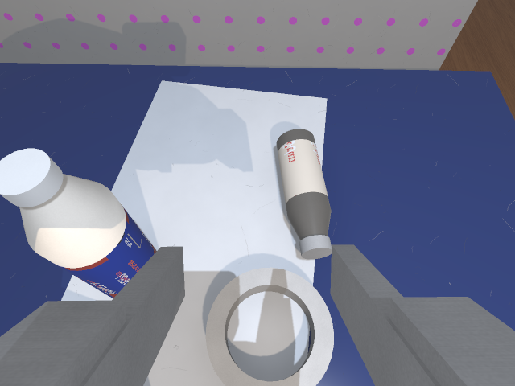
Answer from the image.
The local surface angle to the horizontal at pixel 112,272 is 90°.
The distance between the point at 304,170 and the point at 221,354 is 7.3 inches.
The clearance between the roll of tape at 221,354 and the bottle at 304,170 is 0.8 inches.
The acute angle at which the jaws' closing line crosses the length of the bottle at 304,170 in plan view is 85°.
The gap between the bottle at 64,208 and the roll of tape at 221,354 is 2.4 inches.
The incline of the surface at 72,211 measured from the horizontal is 65°.
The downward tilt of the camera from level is 59°.
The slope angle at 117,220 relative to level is 89°.
